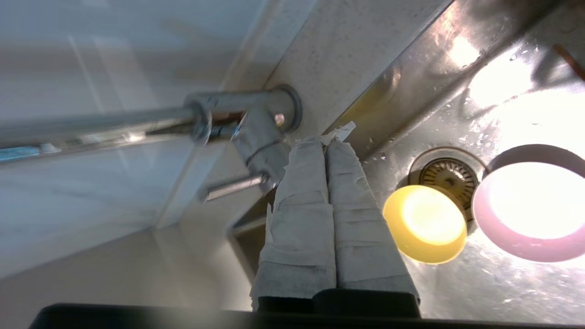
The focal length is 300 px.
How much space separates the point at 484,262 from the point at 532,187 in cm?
13.4

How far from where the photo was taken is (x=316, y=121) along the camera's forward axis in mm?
313

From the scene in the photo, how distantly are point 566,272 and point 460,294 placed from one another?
144 millimetres

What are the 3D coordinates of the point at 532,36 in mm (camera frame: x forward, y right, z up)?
(337, 274, 149)

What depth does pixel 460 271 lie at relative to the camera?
45.3 cm

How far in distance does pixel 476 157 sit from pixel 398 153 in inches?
4.52

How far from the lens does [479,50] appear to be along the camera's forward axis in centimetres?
36.7

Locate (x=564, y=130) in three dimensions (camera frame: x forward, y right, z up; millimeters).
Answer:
(330, 304, 39)

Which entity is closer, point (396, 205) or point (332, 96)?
point (332, 96)

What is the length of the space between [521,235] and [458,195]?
0.086m

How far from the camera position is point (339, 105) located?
28.7 centimetres

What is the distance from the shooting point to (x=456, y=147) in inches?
16.23

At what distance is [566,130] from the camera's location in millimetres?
329

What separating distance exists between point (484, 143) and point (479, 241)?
0.145m

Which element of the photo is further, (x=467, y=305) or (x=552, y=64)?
(x=467, y=305)

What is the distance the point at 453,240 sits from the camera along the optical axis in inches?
16.35

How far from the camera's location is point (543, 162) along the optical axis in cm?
34.5

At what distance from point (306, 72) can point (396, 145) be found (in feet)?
0.775

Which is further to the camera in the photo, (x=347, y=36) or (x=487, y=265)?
(x=487, y=265)

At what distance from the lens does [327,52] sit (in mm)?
288

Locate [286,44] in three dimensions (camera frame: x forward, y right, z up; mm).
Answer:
(321, -8, 131)
